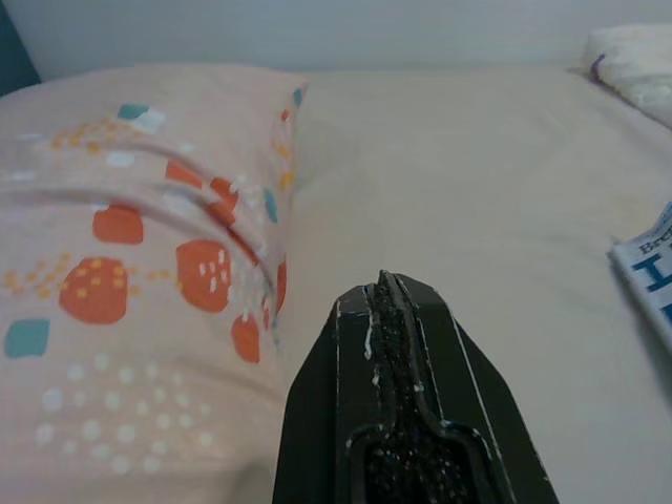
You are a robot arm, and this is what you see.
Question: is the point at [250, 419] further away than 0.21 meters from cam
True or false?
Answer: False

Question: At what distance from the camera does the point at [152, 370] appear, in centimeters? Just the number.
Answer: 14.9

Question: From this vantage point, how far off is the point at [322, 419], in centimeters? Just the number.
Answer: 6.2

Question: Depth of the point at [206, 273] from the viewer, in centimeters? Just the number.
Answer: 18.5

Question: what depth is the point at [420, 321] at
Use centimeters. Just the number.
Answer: 7.4

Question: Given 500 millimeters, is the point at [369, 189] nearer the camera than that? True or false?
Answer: True

